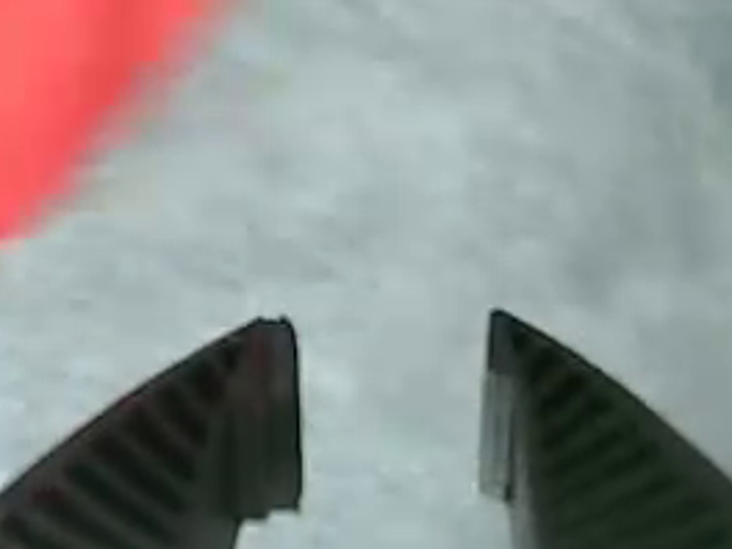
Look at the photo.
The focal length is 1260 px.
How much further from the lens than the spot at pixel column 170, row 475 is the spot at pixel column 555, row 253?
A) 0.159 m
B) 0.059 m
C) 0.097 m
C

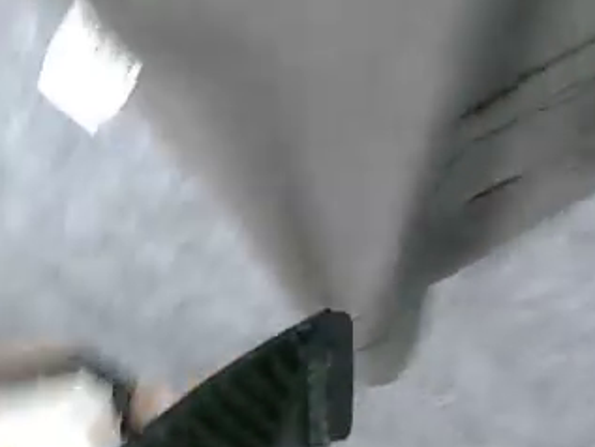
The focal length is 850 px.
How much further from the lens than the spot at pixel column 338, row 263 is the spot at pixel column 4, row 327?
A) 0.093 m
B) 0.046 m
B

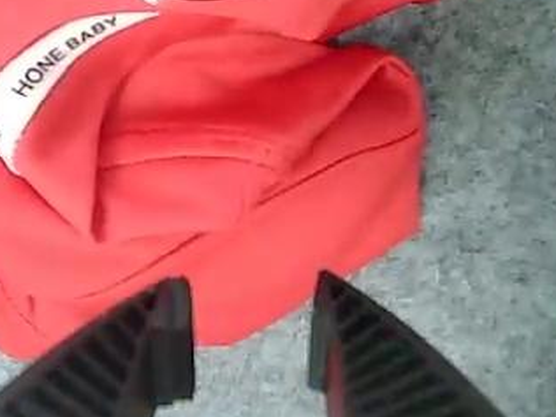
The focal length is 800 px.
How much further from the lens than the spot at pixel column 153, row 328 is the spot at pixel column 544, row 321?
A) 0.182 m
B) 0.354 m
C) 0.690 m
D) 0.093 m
D

